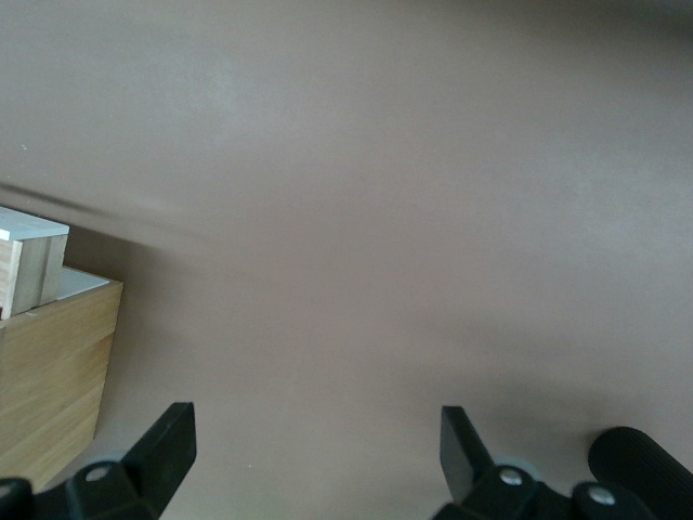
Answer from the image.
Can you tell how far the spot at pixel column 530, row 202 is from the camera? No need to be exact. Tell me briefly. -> 54 cm or so.
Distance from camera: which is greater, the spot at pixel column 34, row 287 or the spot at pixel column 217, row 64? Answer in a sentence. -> The spot at pixel column 217, row 64 sits farther back.
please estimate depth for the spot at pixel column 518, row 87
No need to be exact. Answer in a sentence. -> It's 51 cm away.
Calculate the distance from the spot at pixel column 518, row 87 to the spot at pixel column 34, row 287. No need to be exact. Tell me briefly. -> Roughly 59 cm in a straight line.
